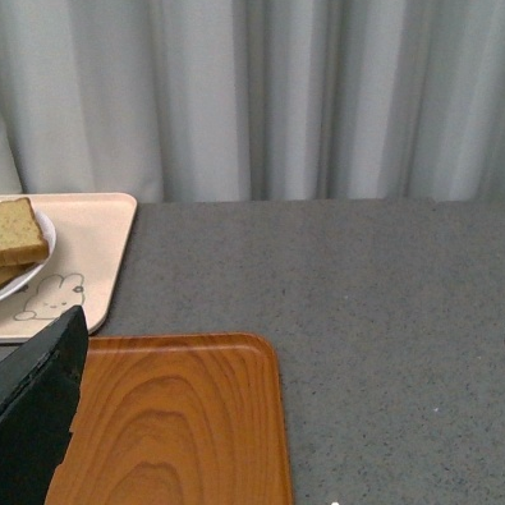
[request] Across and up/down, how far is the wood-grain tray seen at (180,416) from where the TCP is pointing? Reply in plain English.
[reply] In the plane at right angles to the fingers, the tool must move to align with the wood-grain tray seen at (180,416) by 2.4 inches left and 11.1 inches down.
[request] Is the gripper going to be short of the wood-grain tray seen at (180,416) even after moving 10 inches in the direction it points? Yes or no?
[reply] No
